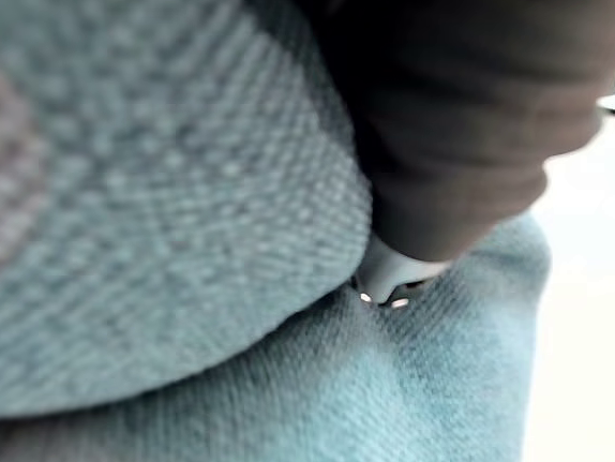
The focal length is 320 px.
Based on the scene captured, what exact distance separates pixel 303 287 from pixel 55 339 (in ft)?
0.138

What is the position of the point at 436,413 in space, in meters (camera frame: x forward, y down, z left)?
(0.087, 0.050, -0.035)

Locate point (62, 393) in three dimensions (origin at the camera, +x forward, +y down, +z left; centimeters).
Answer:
(5.4, 2.7, 4.0)

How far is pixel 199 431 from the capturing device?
0.062 meters

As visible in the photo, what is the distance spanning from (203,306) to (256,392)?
0.083ft

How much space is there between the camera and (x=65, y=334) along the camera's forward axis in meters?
0.050

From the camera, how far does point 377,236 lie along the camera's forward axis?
0.249ft

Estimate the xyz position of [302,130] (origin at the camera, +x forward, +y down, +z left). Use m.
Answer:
(0.056, -0.017, 0.001)

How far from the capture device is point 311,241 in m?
0.064

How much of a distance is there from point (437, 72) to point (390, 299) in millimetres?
58

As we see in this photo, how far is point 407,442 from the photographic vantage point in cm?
8.1

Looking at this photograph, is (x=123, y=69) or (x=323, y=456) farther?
(x=323, y=456)

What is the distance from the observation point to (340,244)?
7.0 cm

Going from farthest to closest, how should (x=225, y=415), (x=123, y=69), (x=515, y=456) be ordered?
(x=515, y=456)
(x=225, y=415)
(x=123, y=69)

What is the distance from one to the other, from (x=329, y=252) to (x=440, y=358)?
5.1 centimetres

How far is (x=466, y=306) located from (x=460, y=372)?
2.0 cm

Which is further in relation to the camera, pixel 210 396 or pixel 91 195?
pixel 210 396

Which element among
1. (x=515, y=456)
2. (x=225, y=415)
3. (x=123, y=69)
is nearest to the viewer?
(x=123, y=69)

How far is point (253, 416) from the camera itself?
0.066 meters

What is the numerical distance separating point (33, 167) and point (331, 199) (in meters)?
0.044

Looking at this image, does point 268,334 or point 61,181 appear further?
point 268,334

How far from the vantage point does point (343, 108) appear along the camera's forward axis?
0.062 m

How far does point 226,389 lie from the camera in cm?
6.8
